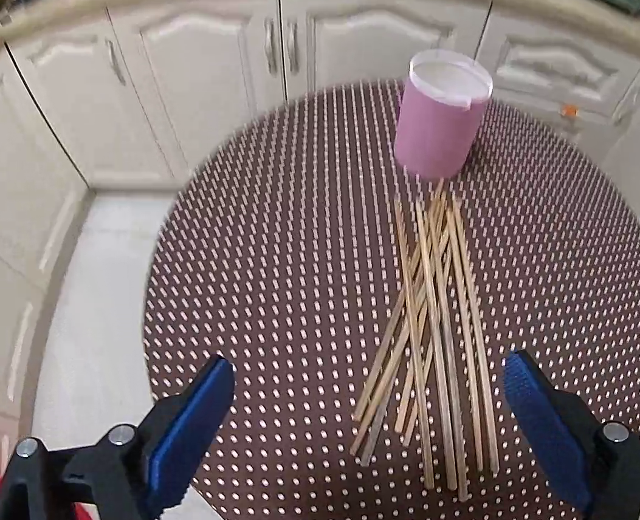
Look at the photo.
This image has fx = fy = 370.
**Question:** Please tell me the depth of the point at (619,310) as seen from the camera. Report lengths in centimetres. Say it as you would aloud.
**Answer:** Thirty-three centimetres

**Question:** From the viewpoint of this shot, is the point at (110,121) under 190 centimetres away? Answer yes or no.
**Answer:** Yes

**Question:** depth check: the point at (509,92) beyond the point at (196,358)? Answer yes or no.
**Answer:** Yes

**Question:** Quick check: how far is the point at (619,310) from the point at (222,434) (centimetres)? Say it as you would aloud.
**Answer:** Forty-four centimetres

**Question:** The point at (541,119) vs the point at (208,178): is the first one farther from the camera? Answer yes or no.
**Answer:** Yes

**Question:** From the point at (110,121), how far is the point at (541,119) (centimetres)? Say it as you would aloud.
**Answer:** One hundred twenty-seven centimetres

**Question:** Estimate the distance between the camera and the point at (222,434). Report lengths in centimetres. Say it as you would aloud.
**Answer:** Twenty-nine centimetres

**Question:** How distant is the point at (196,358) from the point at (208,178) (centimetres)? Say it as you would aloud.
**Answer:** Twenty-one centimetres

